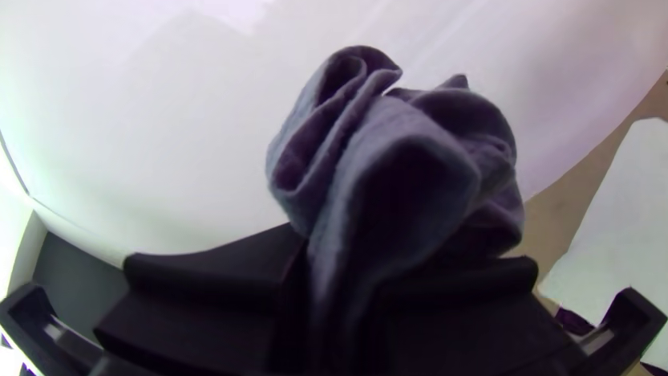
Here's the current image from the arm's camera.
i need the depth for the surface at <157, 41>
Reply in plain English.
Looking through the camera, the surface at <157, 41> is about 10.8 inches away.
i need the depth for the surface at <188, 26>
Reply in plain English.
Looking through the camera, the surface at <188, 26> is about 10.4 inches away.
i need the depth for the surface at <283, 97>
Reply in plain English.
Looking through the camera, the surface at <283, 97> is about 14.2 inches away.
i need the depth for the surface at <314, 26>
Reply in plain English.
Looking through the camera, the surface at <314, 26> is about 11.0 inches away.
